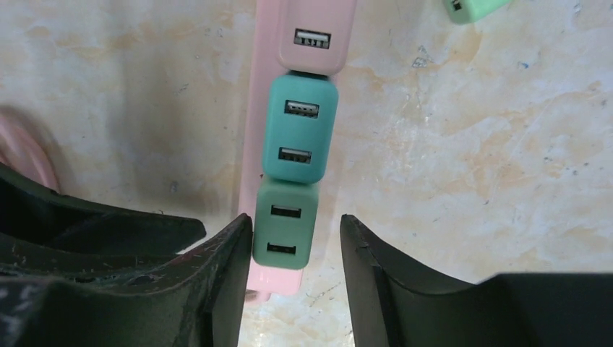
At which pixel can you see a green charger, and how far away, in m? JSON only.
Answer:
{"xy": [284, 228], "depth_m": 0.133}

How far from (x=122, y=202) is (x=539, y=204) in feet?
0.916

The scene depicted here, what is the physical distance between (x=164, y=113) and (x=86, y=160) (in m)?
0.066

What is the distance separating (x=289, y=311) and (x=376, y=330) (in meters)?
0.176

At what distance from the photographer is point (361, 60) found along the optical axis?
0.580 ft

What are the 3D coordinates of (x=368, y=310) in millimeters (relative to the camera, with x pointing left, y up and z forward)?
(-18, -39, 89)

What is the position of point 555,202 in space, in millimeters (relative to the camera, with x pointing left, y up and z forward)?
(-162, -18, 201)

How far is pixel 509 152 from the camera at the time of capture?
191mm

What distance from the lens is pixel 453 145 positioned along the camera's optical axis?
191mm

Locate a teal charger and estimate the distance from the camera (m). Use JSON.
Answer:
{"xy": [300, 130], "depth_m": 0.119}

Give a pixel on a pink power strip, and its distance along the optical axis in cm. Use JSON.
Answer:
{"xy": [257, 108], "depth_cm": 16.5}

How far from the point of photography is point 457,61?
0.175 m

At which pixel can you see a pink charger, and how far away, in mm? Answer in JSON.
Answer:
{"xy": [312, 36], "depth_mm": 110}

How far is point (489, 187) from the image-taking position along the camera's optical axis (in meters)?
0.199

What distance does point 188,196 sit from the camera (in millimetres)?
210

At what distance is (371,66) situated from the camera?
178 millimetres

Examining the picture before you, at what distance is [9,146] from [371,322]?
0.818 feet

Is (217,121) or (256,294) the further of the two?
(256,294)

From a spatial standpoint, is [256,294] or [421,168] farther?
[256,294]

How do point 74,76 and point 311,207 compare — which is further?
point 74,76

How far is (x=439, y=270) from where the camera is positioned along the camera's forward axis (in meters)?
0.222
